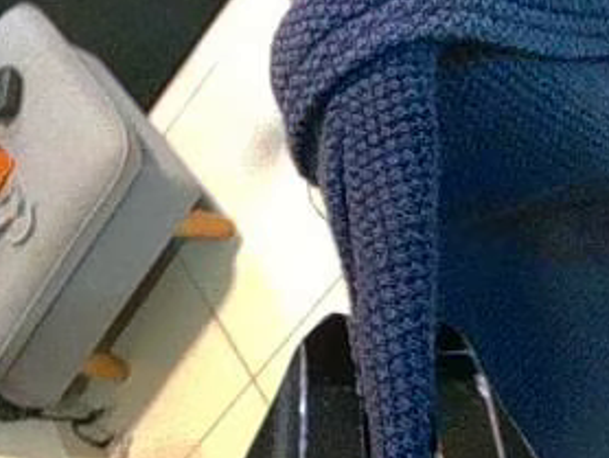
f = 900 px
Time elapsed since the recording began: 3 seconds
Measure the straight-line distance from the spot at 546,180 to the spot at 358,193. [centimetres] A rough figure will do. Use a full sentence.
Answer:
The spot at 358,193 lies at a distance from the spot at 546,180 of about 3 cm.
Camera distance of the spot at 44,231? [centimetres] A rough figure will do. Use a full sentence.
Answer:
The camera depth at the spot at 44,231 is 118 cm.
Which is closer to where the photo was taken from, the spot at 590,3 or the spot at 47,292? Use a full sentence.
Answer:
Looking at the spot at 590,3 and the spot at 47,292, what sits nearer the lens is the spot at 590,3.
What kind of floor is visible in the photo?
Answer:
A pale tiled floor
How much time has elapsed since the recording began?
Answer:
3 seconds
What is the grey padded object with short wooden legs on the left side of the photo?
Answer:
It appears to be an upholstered seat, such as a sofa or an ottoman.
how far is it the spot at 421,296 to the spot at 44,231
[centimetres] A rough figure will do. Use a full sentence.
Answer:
Between the spot at 421,296 and the spot at 44,231, the distance is 116 cm.
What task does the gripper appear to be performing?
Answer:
The gripper appears to be holding or handling a piece of knitted fabric.
